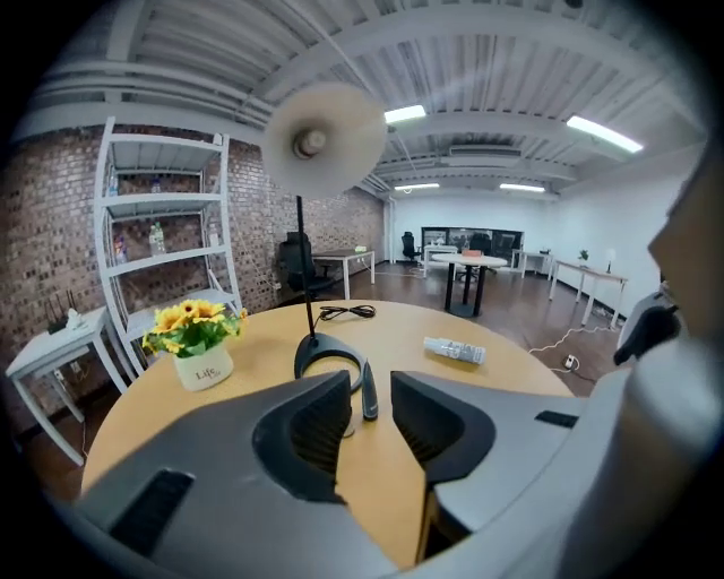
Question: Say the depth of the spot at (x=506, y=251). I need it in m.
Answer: 4.49

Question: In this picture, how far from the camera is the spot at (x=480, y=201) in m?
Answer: 4.46

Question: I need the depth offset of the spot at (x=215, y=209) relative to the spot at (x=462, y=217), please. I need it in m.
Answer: -3.38

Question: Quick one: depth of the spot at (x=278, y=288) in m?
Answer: 2.43

